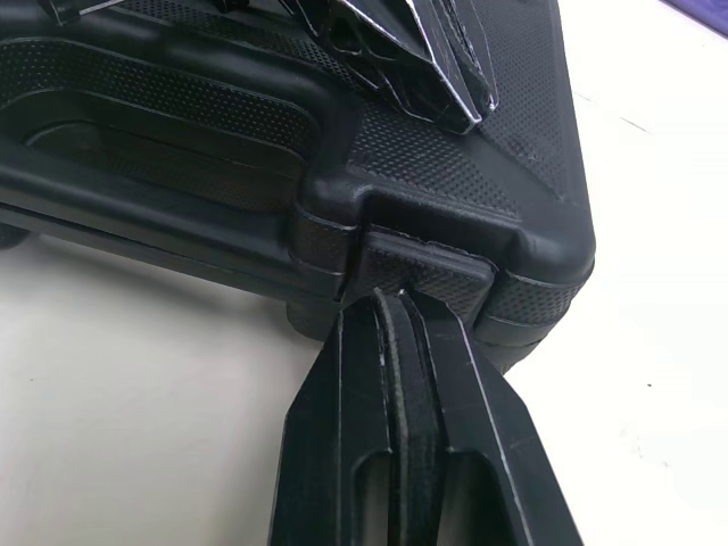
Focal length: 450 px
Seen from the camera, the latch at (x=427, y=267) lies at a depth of 9.6 cm.
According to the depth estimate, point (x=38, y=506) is 10.4 cm from the camera.
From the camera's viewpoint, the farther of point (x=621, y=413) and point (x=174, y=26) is point (x=621, y=413).
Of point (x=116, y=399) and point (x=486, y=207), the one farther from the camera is point (x=116, y=399).
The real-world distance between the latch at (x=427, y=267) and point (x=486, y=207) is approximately 1.8 cm.
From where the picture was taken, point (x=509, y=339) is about 11.1 cm away.
